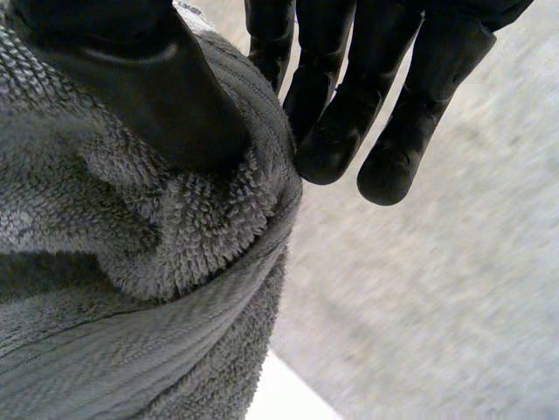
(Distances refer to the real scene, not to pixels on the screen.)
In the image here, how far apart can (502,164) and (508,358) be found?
335mm

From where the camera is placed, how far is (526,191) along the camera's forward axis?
57.9 centimetres

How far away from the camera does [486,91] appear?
0.591 metres

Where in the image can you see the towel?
(158, 263)

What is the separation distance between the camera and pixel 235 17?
0.712 metres

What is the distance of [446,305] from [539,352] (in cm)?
16.0

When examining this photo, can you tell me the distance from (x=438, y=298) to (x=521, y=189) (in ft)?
0.769

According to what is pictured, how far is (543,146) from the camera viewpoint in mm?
570

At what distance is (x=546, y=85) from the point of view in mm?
567

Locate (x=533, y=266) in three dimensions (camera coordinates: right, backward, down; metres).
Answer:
(0.436, -0.578, 0.101)

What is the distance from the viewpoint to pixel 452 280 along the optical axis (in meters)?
0.613

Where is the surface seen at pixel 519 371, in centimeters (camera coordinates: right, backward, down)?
(41.9, -58.8, 28.3)

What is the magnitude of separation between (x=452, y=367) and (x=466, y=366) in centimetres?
2.4

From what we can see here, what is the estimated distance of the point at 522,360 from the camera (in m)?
0.586

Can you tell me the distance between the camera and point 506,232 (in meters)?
0.588
